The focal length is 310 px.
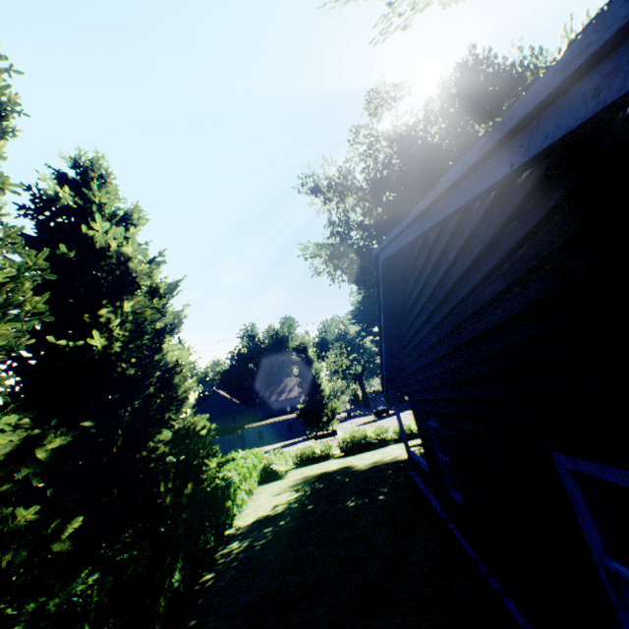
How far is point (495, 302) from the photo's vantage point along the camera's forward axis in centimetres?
302

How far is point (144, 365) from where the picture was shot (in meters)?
9.76

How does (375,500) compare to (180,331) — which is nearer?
(375,500)

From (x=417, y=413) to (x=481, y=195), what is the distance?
25.4ft

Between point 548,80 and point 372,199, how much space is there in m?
22.6

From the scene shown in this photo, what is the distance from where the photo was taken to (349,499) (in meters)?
12.1

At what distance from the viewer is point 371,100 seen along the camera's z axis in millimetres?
21453

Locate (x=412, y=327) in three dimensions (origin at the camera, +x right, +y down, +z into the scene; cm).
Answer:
(208, 28, 670)

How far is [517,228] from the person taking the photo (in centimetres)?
242

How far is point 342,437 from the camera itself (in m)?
23.6

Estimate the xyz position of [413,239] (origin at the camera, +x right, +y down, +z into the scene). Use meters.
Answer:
(1.07, -0.81, 3.41)

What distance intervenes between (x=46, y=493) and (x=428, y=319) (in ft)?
28.5

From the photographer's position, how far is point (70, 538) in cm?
531

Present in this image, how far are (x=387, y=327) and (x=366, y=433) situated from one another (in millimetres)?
18307

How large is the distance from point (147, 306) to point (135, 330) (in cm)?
152

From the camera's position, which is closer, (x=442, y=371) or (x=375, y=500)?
(x=442, y=371)

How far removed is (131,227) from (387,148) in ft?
62.0

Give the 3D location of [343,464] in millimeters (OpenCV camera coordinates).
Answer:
(1805, 9330, 19578)

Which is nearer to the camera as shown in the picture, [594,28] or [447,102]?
[594,28]

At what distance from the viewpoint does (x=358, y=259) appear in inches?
859

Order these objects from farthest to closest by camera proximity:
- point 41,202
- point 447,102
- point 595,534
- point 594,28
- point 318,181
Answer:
point 318,181 → point 447,102 → point 41,202 → point 595,534 → point 594,28

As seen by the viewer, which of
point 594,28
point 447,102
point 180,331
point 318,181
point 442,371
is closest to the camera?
point 594,28

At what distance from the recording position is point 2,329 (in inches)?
212
